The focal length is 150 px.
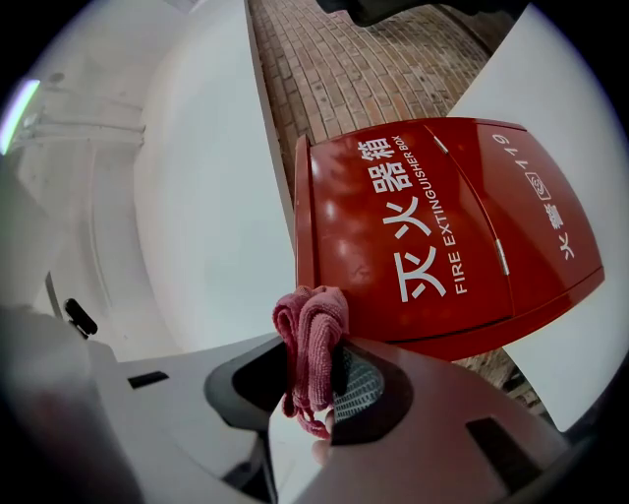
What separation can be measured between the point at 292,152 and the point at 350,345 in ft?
2.283

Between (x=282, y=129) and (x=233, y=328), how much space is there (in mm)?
1007

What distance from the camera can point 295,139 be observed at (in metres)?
0.533

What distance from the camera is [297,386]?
7.9 cm

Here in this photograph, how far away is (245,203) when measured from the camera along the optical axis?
0.510 meters

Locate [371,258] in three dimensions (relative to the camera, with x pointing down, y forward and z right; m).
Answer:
(0.001, 0.136, 0.056)

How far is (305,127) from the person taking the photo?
0.510 m

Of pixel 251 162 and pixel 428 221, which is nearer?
pixel 428 221

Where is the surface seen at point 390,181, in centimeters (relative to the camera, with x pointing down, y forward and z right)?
(-8.7, 14.8, 8.9)

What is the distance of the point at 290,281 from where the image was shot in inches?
20.80

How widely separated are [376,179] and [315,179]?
7.9 centimetres

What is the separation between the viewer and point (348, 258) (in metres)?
0.145

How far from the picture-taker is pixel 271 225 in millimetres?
500

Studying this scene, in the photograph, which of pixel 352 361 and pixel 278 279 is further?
pixel 278 279

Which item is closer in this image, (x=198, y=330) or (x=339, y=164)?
(x=339, y=164)

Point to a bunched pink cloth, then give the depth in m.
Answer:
(310, 336), 0.083 m

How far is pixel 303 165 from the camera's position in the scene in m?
0.194

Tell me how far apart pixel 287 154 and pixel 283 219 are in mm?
325
